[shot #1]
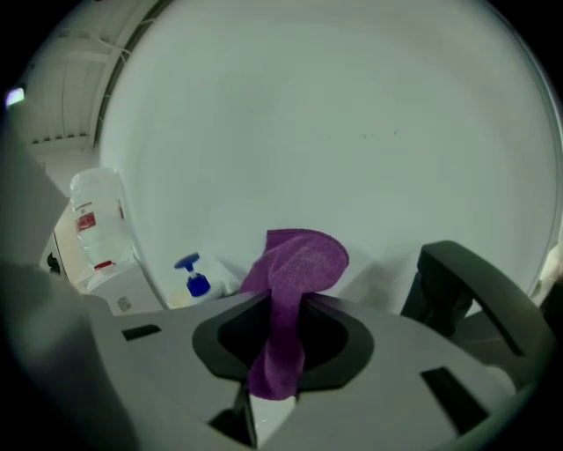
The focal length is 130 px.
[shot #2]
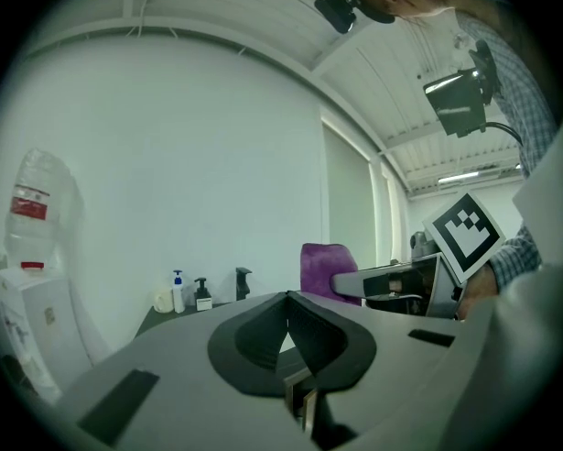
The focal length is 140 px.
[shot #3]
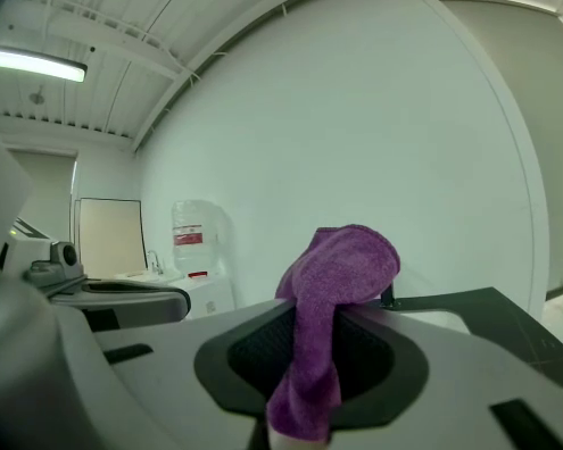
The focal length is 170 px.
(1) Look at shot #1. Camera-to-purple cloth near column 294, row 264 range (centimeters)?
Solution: 9.5 cm
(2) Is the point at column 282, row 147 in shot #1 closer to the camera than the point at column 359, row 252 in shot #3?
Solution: No
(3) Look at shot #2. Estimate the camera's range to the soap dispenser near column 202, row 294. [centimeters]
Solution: 60.7 cm
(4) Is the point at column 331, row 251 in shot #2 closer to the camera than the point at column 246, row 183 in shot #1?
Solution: No
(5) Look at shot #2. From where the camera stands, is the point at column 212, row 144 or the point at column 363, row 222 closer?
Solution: The point at column 212, row 144
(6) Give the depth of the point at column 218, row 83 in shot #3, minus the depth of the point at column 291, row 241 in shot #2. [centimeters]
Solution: 29.4 cm
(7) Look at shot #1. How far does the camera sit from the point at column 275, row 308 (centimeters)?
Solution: 8.9 cm
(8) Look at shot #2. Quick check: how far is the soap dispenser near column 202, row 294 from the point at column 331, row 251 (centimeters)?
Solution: 70.3 cm
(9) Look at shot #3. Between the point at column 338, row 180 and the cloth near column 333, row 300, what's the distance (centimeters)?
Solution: 71.9 cm
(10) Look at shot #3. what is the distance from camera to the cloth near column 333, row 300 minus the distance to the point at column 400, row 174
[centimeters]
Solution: -48.4 cm
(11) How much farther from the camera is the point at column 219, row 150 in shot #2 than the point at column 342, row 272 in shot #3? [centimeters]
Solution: 63.4 cm
